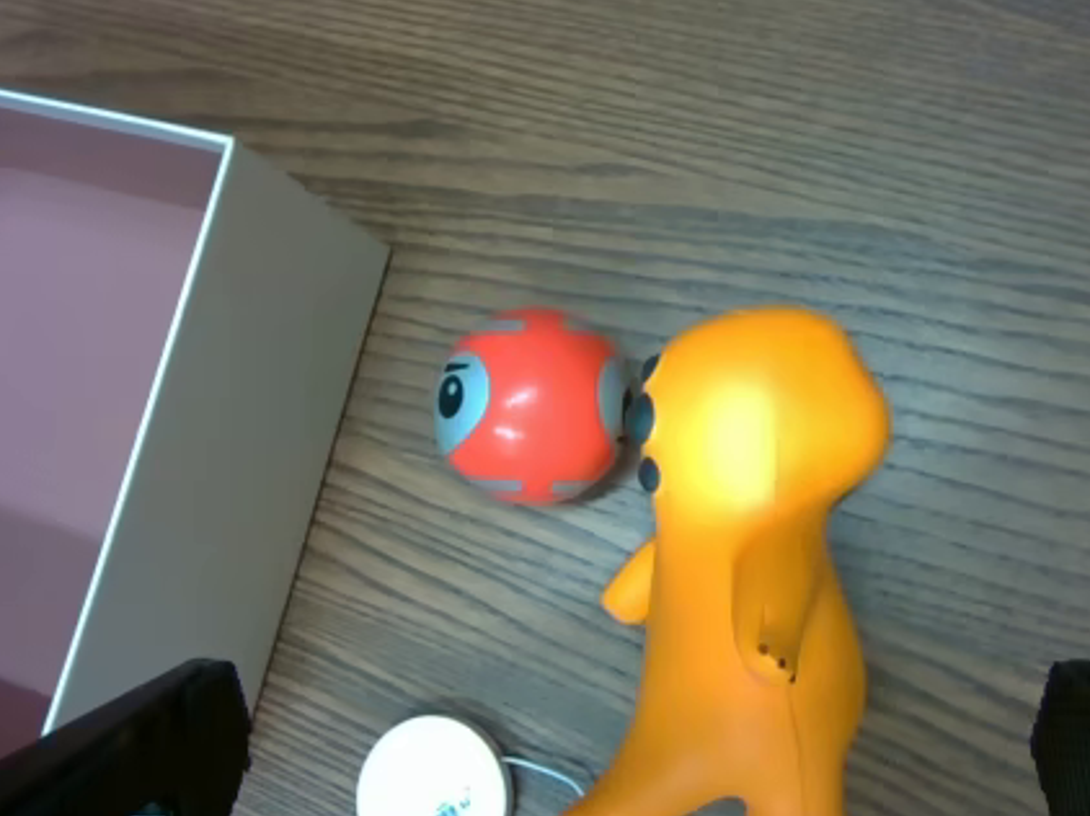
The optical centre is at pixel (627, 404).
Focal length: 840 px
What is the 3D position of the red ball relative to the camera, given as x, y, z in centimeters with axes x right, y down, z forward? -2.7, -0.1, 23.0
Relative to the camera, what is the 3D location of the painted eye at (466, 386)? Give three values in centimeters along the axes x right, y down, z forward. -4.5, -0.5, 23.2
